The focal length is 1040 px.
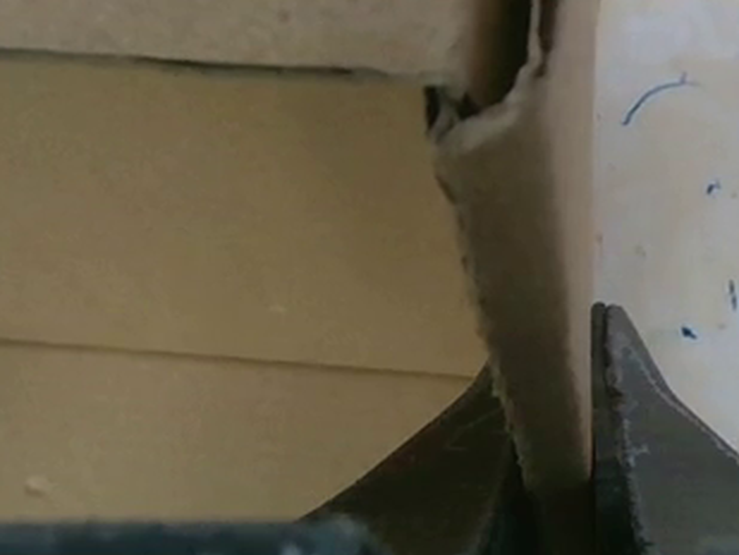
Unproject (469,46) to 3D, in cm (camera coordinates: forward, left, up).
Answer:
(6.3, -0.6, 1.4)

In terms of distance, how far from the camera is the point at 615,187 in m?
0.245

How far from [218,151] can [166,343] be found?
3.09 inches

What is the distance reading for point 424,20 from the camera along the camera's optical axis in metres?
0.064

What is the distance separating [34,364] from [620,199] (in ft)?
0.446

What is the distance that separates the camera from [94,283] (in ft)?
0.701

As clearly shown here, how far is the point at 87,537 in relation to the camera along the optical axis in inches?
1.46

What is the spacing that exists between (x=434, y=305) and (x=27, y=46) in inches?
5.46

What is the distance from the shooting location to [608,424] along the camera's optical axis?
0.098 metres

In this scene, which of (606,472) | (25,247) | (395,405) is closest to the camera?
(606,472)

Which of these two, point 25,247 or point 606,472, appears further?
point 25,247

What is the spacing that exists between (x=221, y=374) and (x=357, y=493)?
15.6 centimetres

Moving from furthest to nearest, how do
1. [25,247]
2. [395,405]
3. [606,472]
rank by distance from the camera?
1. [395,405]
2. [25,247]
3. [606,472]

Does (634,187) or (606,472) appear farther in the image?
(634,187)

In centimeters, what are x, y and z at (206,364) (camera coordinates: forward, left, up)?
(24.1, 3.4, -1.8)

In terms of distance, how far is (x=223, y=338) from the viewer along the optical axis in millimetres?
229

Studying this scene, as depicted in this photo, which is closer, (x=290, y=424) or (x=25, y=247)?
(x=25, y=247)

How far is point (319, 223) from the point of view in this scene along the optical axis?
182 millimetres

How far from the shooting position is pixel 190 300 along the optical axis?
21.5 cm

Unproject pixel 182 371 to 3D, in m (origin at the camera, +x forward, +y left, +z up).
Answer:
(0.241, 0.039, -0.020)

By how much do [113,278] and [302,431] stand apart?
5.2 centimetres

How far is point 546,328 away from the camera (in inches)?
2.97
